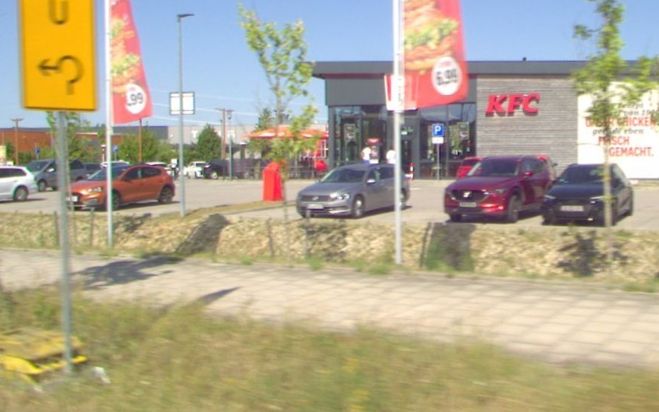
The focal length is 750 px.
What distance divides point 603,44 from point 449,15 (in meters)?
2.56

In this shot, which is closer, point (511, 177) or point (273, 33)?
point (273, 33)

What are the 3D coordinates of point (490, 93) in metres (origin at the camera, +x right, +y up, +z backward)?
(8.68, 5.80, -39.35)

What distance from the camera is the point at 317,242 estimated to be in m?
19.0

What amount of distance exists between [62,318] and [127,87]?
10.6m

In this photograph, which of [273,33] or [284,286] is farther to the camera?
[273,33]

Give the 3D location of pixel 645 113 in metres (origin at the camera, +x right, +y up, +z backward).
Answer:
(16.24, 4.53, -36.32)

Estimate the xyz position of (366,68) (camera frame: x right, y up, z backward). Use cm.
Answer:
(213, 742, -4167)

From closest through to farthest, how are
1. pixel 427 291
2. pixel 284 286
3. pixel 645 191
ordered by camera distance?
pixel 427 291, pixel 284 286, pixel 645 191

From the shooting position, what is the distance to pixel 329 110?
43015mm

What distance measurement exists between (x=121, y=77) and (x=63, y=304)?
1025 centimetres

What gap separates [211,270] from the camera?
1032 cm

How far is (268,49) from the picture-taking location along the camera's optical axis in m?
15.8

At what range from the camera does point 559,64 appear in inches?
1480

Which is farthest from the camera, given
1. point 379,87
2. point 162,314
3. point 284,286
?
point 379,87

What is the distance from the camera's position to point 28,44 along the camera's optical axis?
219 inches

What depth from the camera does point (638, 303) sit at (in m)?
6.97

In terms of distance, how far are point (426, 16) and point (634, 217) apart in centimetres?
1008

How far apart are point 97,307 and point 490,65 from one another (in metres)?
34.4

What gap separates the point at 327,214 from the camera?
22.7 meters

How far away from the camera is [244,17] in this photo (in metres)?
15.8

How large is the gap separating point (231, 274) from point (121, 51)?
8539mm

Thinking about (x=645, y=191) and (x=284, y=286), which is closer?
(x=284, y=286)
